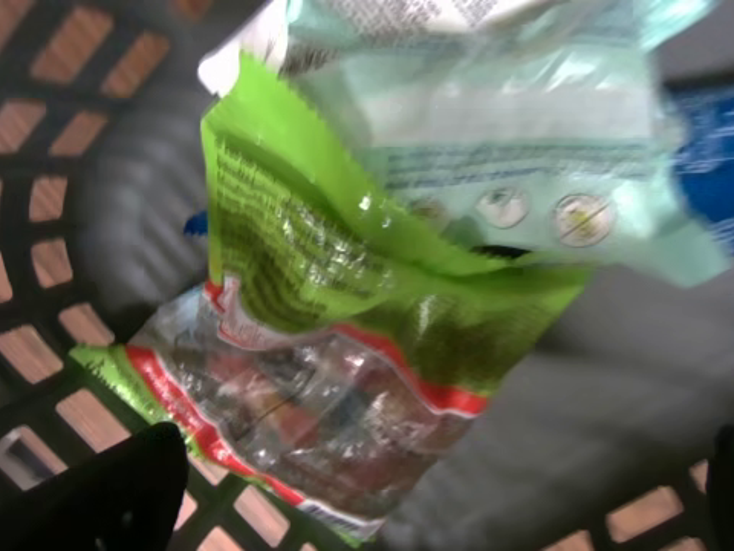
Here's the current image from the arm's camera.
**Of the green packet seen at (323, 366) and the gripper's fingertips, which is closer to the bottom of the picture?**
The gripper's fingertips are closer to the bottom edge than the green packet seen at (323, 366).

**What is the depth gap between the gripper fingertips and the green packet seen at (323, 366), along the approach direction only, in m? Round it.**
About 0.06 m, forward only.

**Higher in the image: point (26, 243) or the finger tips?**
Point (26, 243) is higher in the image.

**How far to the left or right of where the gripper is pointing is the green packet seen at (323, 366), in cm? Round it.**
Estimate: 4 cm left.

